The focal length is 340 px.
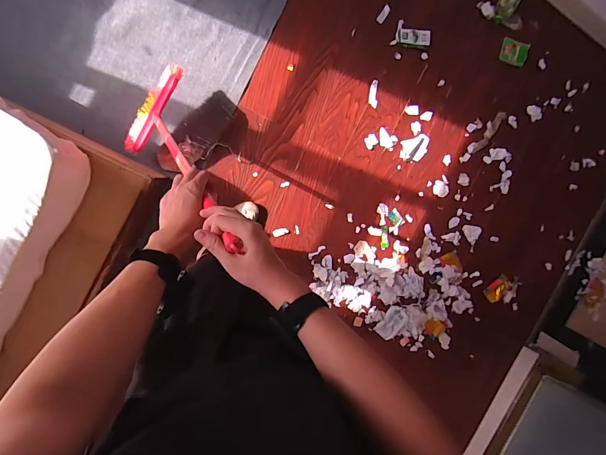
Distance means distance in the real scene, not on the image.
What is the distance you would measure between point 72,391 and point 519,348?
185.9 cm

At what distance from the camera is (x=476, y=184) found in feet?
4.96

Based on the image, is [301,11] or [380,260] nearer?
[301,11]

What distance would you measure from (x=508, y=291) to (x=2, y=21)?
2218 mm

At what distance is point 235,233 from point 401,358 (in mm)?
1379

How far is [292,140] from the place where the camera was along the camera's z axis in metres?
1.32

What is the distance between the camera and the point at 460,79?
142.2 centimetres

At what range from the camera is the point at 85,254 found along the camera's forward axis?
107.3 centimetres

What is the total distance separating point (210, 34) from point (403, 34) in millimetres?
746

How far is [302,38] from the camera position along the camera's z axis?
1267mm

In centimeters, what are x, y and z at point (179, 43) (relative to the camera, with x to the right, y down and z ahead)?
(-43.8, -65.3, 119.3)

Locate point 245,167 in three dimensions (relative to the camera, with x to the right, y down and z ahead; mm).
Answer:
(-223, -231, 1309)

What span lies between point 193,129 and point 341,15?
2.316 ft

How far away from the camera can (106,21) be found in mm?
1131

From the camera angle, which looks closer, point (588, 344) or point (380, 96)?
point (380, 96)

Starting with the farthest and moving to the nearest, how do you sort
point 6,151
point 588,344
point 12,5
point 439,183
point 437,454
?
point 588,344 → point 439,183 → point 12,5 → point 6,151 → point 437,454

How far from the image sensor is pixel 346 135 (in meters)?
1.36

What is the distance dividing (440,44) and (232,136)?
0.93 m

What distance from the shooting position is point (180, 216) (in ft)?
1.62

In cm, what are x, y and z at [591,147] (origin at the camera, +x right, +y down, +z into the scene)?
(137.3, -38.1, 160.0)

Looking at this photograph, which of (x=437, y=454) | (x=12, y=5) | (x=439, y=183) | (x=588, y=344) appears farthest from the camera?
(x=588, y=344)

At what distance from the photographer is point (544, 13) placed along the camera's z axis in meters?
1.42
